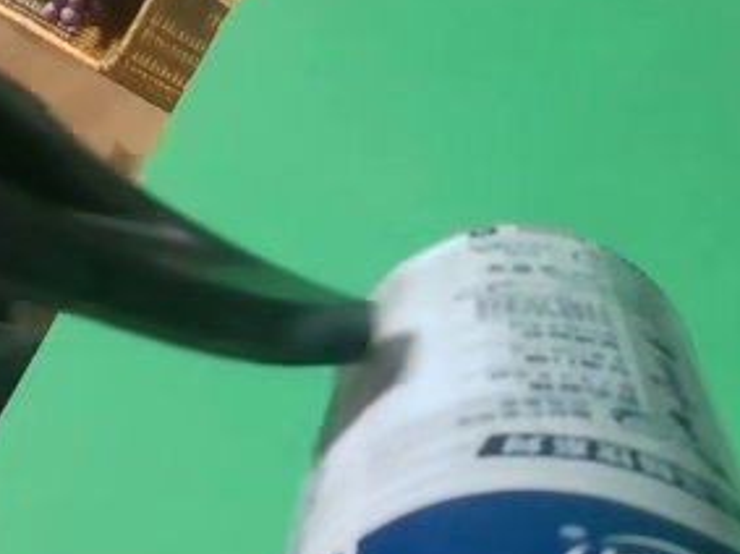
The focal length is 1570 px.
Operator: If I'm looking through this camera, how far away is point [322, 199] in mm? Tell me briefly.
Robot: Somewhere near 667 mm.
Operator: If I'm looking through this camera, how far away is point [723, 189] in mm? Tell me briefly.
Robot: Somewhere near 496 mm.
Operator: If I'm looking through this camera, how far away is point [406, 207] in mm? Tell me briefly.
Robot: Somewhere near 620 mm.
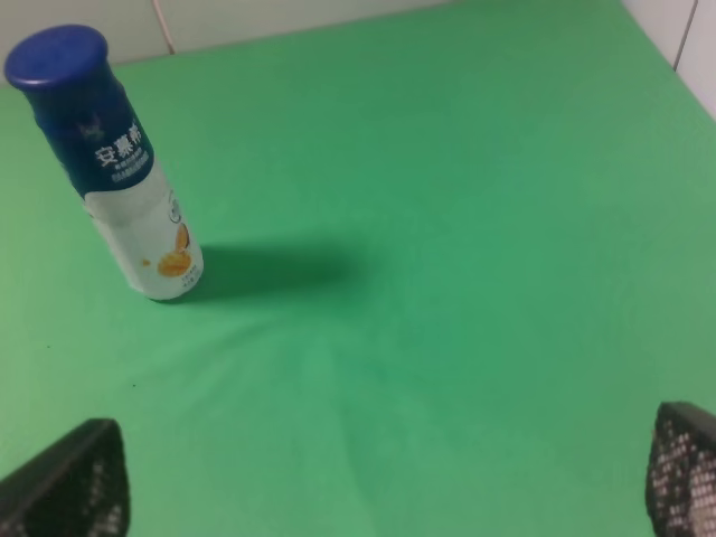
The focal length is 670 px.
Operator: If I'm looking through this camera, how far away is point [162, 357] in mm? Tell me briefly.
Robot: Somewhere near 415 mm.
Operator: If I'm looking through this camera, how far away is point [597, 278] in mm? Tell me briefly.
Robot: Somewhere near 413 mm.
Operator: If I'm looking through this camera, how far away is point [159, 338] in mm? Tell me briefly.
Robot: Somewhere near 425 mm.
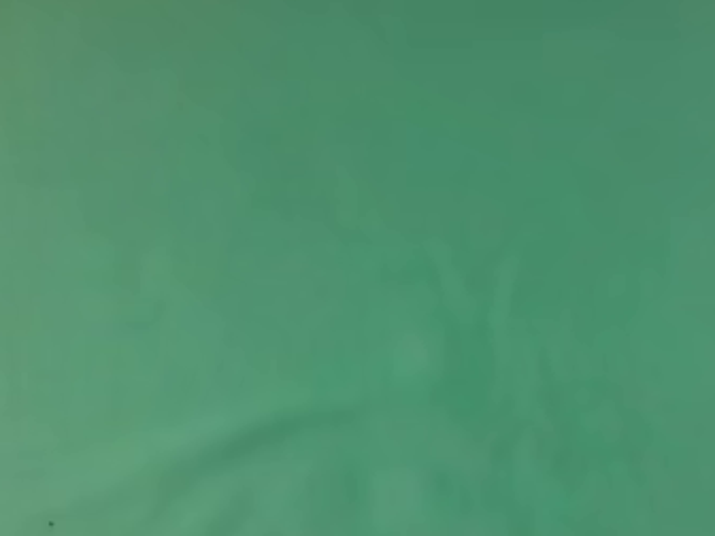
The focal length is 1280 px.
Operator: If I'm looking through this camera, how far away is point [101, 479] in mm? Tell me briefly.
Robot: Somewhere near 416 mm.
Operator: If I'm looking through this camera, how far away is point [603, 241] in mm? Tell me briefly.
Robot: Somewhere near 455 mm.
Operator: If I'm looking through this camera, how far away is point [616, 432] in mm? Tell me briefly.
Robot: Somewhere near 398 mm.
